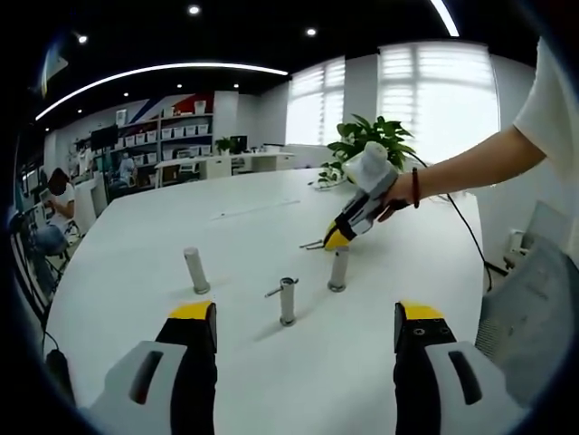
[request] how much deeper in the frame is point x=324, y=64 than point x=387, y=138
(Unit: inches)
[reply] Just about 82.2 inches.
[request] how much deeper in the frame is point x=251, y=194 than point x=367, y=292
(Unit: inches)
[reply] Just about 17.3 inches.
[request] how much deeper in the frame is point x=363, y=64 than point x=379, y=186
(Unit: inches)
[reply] Just about 73.8 inches.
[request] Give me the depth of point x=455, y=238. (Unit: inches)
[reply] Somewhere near 16.3 inches.
